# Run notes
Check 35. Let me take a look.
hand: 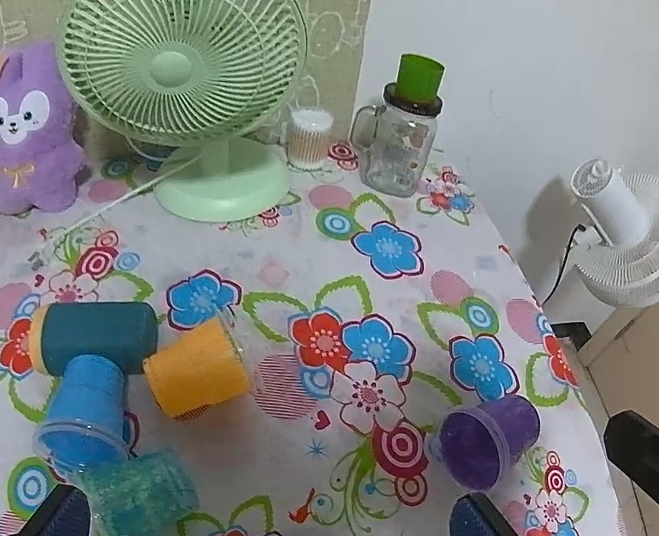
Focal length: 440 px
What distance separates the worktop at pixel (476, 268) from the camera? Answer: 51.6 centimetres
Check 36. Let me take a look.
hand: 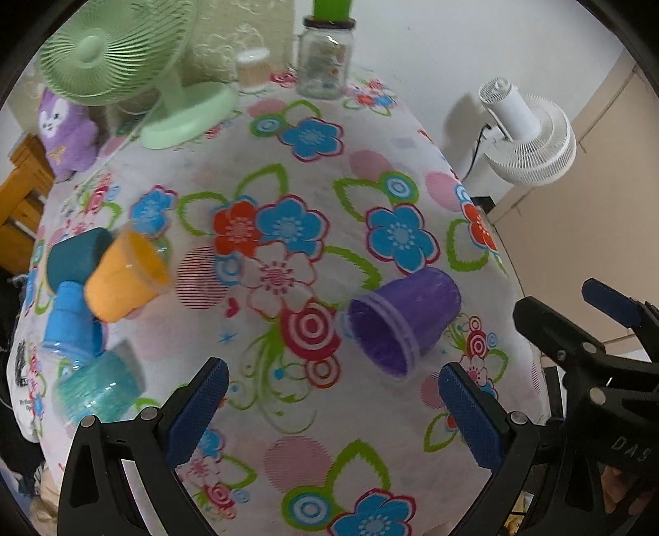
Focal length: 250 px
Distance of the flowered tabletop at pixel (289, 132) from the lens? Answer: 28.5 centimetres
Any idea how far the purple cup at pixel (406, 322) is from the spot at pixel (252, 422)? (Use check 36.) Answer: 15.0 centimetres
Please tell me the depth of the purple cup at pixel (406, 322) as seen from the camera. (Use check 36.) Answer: 14.5 centimetres
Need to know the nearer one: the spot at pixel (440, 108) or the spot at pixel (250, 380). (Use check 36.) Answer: the spot at pixel (250, 380)
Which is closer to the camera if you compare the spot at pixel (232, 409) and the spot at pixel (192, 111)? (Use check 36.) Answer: the spot at pixel (232, 409)
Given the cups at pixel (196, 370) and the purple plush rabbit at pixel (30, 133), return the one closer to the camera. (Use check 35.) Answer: the cups
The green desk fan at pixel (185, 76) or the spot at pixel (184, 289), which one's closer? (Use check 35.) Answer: the green desk fan at pixel (185, 76)
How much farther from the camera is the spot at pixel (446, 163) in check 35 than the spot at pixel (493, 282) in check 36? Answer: 42.8 centimetres
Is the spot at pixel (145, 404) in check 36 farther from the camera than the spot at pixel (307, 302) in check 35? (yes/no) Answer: no
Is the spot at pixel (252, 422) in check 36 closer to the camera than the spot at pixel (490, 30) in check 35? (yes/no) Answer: yes
